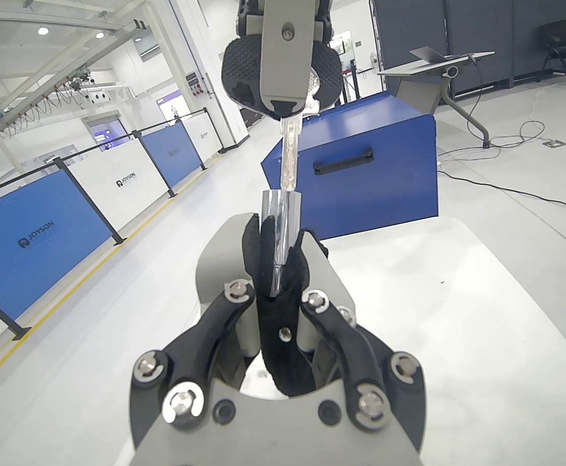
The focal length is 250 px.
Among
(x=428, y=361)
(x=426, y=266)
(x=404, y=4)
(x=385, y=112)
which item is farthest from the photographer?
(x=404, y=4)

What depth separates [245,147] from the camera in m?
5.885

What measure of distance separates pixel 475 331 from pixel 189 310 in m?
1.527

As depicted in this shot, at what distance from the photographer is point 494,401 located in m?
0.252

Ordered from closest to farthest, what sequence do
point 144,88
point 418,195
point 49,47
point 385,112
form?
point 418,195 → point 385,112 → point 49,47 → point 144,88

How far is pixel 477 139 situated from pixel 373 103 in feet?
6.567

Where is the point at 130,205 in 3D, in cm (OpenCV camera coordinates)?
(-220.4, -39.8, 348.5)

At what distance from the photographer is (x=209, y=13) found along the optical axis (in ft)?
16.640

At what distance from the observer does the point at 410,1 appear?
2.839m

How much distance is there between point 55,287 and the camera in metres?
2.457

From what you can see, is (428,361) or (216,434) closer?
(216,434)

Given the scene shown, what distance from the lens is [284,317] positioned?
10.5cm

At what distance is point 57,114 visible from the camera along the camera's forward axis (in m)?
4.428

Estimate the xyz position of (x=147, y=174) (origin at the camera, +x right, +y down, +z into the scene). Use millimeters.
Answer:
(-2175, -944, 3890)

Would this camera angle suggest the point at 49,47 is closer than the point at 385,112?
No

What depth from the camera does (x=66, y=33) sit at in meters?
4.132

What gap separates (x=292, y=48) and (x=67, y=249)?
3.455 meters

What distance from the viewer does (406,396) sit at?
0.065 m

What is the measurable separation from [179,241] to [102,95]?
4.745m

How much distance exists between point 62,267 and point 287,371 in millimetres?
3397

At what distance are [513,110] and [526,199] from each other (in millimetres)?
1912

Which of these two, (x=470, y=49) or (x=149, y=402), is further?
(x=470, y=49)

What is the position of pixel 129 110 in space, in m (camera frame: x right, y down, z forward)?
(-3.502, -2.807, 5.486)
